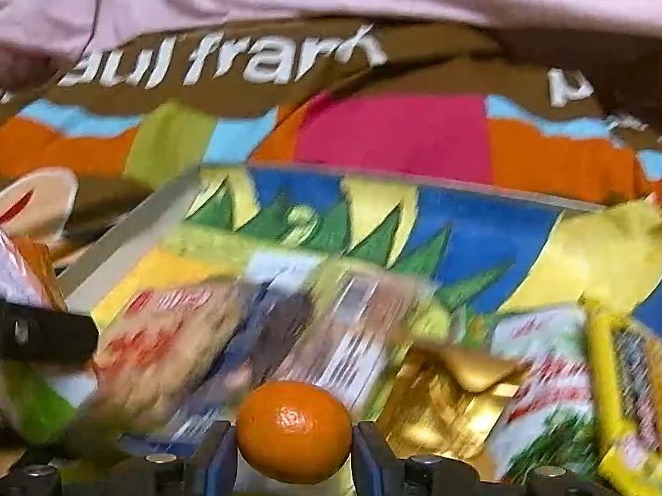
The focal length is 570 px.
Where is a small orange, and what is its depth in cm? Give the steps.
Position in the image: (296, 429)
Endpoints: (283, 483), (303, 383)
Size in the image = √((303 − 283)² + (483 − 383)²) = 102 px
Real size ≈ 2.5 cm
Distance from the camera = focal length × real size ÷ size in the image = 570 × 2.5 ÷ 102 = 14.0 cm
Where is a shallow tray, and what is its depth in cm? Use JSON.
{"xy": [124, 250], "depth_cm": 35.7}
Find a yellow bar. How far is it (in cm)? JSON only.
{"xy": [638, 407], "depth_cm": 18.4}
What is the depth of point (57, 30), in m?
0.683
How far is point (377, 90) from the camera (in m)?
0.429
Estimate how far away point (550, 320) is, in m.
0.257
